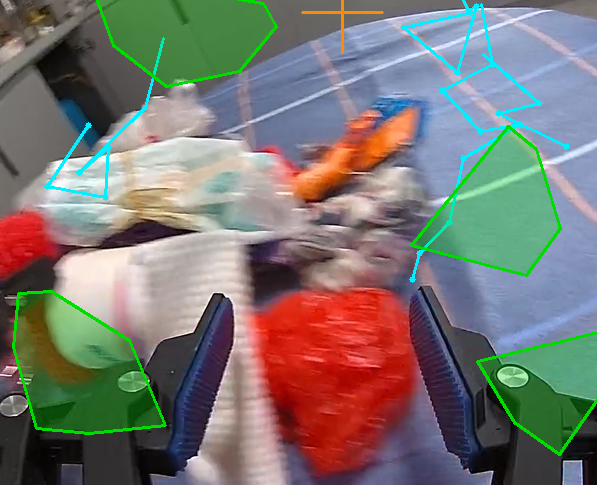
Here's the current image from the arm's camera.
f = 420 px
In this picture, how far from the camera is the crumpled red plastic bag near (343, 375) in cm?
About 13.6 centimeters
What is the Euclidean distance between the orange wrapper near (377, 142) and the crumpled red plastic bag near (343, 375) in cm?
About 15.6 centimeters
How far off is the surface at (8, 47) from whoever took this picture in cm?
About 128.3 centimeters
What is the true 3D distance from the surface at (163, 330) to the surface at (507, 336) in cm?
About 14.1 centimeters
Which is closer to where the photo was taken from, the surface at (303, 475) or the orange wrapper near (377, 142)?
The surface at (303, 475)
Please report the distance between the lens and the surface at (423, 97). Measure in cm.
About 29.6 centimeters
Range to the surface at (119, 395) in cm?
About 7.4 centimeters
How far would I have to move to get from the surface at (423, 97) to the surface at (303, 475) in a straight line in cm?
About 26.6 centimeters
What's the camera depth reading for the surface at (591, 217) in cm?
About 16.8 centimeters
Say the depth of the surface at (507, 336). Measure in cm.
About 15.4 centimeters
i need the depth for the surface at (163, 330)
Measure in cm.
About 16.9 centimeters
